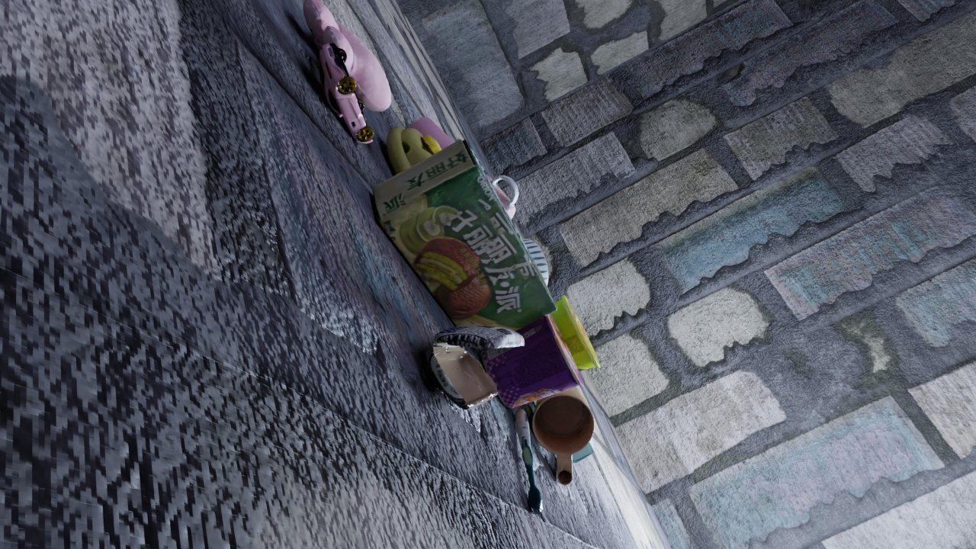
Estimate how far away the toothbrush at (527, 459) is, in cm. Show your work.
Edges: (520, 408), (536, 513)
Physical span across the view ≈ 12.2 cm
Span in pixels = √((536 − 520)² + (513 − 408)²) = 106 px
Focal length ≈ 700 px
Distance = focal length × physical span ÷ span in pixels = 700 × 12.2 ÷ 106 = 80.6 cm
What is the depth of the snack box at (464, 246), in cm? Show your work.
Edges: (425, 158), (518, 329)
Physical span across the view ≈ 21.6 cm
Span in pixels = √((518 − 425)² + (329 − 158)²) = 195 px
Distance = focal length × physical span ÷ span in pixels = 700 × 21.6 ÷ 195 = 77.5 cm
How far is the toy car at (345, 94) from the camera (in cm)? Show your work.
Edges: (325, 43), (359, 143)
Physical span across the view ≈ 11.3 cm
Span in pixels = √((359 − 325)² + (143 − 43)²) = 106 px
Distance = focal length × physical span ÷ span in pixels = 700 × 11.3 ÷ 106 = 74.6 cm
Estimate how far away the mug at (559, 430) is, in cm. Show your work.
Edges: (536, 407), (572, 479)
Physical span across the view ≈ 11.5 cm
Span in pixels = √((572 − 536)² + (479 − 407)²) = 80 px
Distance = focal length × physical span ÷ span in pixels = 700 × 11.5 ÷ 80 = 100.6 cm
